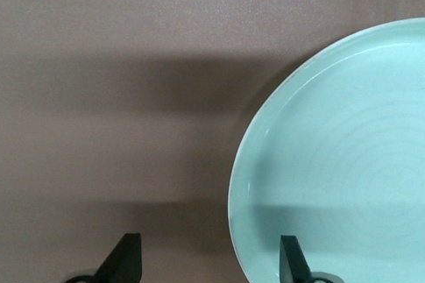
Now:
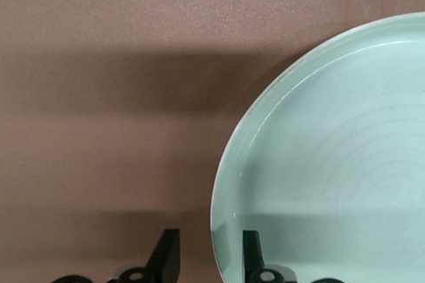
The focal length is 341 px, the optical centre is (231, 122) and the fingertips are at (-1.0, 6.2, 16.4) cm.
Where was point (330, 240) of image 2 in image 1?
[337, 228]
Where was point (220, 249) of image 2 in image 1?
[237, 238]
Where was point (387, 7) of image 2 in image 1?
[390, 12]
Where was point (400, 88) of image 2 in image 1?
[401, 86]
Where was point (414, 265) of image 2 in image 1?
[412, 251]
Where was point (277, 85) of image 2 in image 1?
[290, 81]
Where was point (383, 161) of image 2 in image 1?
[384, 153]
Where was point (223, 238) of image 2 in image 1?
[239, 227]
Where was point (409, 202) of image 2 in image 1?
[408, 190]
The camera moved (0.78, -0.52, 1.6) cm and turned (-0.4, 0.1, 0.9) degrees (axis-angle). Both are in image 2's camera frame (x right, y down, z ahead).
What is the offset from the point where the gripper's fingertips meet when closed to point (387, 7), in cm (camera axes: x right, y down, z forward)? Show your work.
Same point in image 1: (390, 12)
Lens distortion: small
With the camera's turn undone = (390, 12) rotated by (0.4, -0.1, -0.9) degrees = (388, 7)
Disparity in x = 388 − 387 = 1 px, too small to triangulate
Estimated depth ≈ 14.8 cm
Right of the camera = (x − centre x) × depth / focal length = (387 − 231) × 14.8 / 341 = 6.8 cm
Down from the camera = (y − centre y) × depth / focal length = (7 − 122) × 14.8 / 341 = -5.0 cm
Offset = (right, down, depth) − fingertips = (6.8, -5.0, 14.8) − (-1.0, 6.2, 16.4) = (7.8, -11.2, -1.6) cm
Between the fingers? no
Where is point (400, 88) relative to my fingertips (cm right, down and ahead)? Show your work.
Same point in image 1: (401, 86)
Lens distortion: small
With the camera's turn undone = (401, 86) rotated by (0.4, -0.1, -0.9) degrees = (400, 81)
Disparity in y = 81 − 88 = -7 px, too small to triangulate
Estimated depth ≈ 15.7 cm
Right of the camera = (x − centre x) × depth / focal length = (400 − 231) × 15.7 / 341 = 7.8 cm
Down from the camera = (y − centre y) × depth / focal length = (88 − 122) × 15.7 / 341 = -1.6 cm
Offset = (right, down, depth) − fingertips = (7.8, -1.6, 15.7) − (-1.0, 6.2, 16.4) = (8.8, -7.8, -0.7) cm
Between the fingers? no
